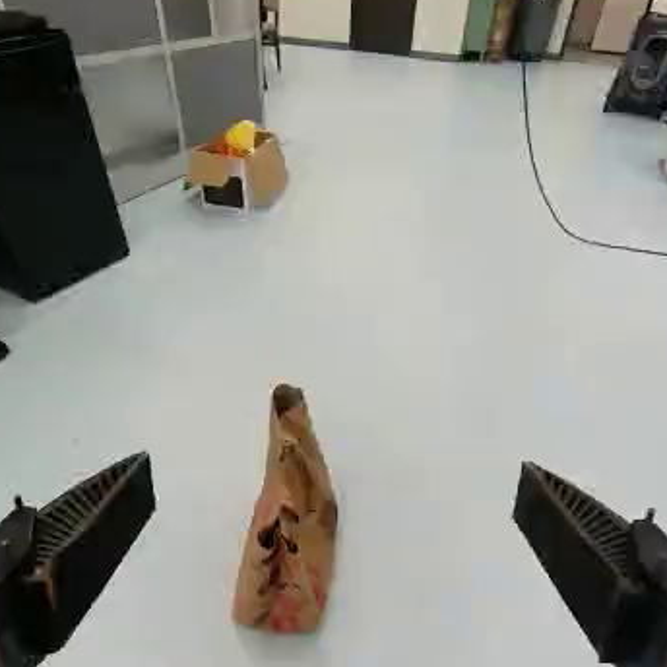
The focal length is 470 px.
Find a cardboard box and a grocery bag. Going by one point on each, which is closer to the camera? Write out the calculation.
Cardboard box: pixel (243, 173), depth ≈ 223.4 cm
Grocery bag: pixel (287, 541), depth ≈ 78.4 cm
Comparison: 78.4 < 223.4
Answer: grocery bag
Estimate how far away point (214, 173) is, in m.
2.172
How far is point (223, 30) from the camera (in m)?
2.531
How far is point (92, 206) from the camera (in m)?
1.733
